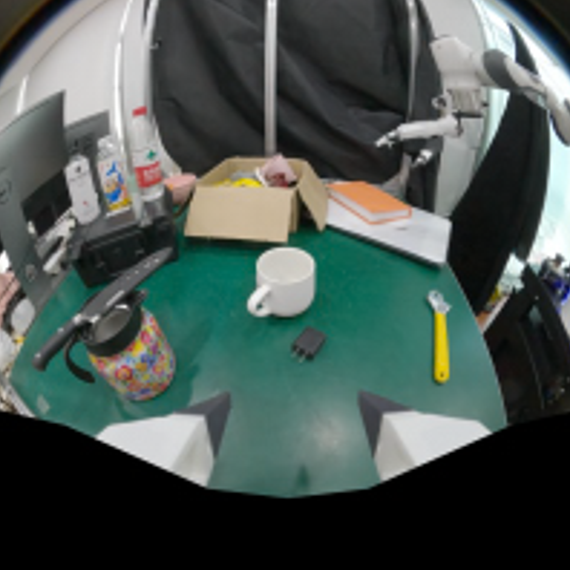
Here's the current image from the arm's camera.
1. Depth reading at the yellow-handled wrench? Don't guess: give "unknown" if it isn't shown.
Approx. 35.6 cm
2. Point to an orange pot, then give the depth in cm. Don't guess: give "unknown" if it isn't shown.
unknown
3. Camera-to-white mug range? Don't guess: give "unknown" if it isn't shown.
Approx. 34.9 cm
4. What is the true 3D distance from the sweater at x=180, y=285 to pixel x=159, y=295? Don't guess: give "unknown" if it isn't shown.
unknown
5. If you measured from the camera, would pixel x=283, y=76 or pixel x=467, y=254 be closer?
Pixel x=283, y=76
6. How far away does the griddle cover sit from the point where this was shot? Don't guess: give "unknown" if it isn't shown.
unknown
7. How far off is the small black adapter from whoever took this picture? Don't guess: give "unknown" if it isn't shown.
Approx. 34.6 cm
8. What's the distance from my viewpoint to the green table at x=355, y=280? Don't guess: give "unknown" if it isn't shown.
Approx. 48.2 cm
